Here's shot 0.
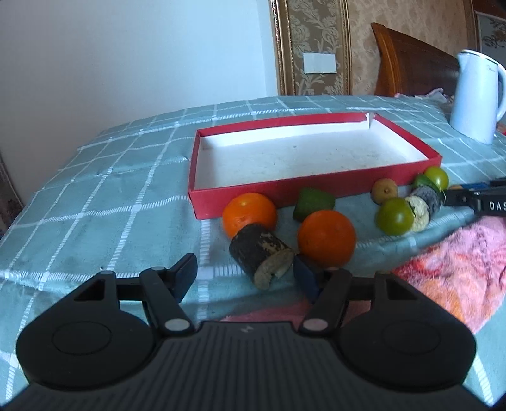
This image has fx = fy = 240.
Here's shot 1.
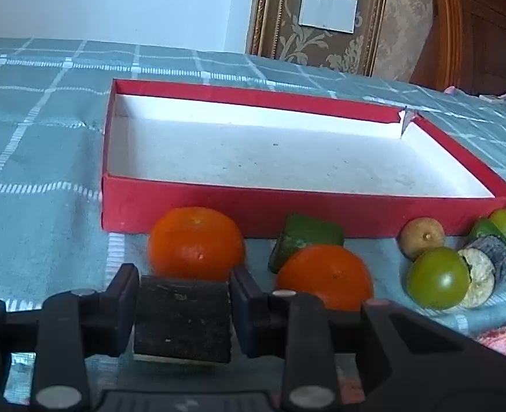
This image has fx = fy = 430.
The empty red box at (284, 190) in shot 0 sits 20.9 centimetres from the camera.
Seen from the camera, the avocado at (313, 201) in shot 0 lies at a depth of 18.6 centimetres.
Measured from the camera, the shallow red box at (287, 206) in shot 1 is 23.1 centimetres away.
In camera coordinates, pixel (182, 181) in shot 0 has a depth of 28.8 centimetres.
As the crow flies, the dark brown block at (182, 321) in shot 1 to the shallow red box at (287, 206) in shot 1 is 10.8 centimetres.
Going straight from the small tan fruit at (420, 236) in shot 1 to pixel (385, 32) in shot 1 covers 107.3 centimetres.
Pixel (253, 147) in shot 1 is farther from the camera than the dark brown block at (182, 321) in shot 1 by 21.6 centimetres.
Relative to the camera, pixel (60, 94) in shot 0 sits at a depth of 60.2 centimetres.
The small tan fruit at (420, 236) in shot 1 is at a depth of 24.7 centimetres.
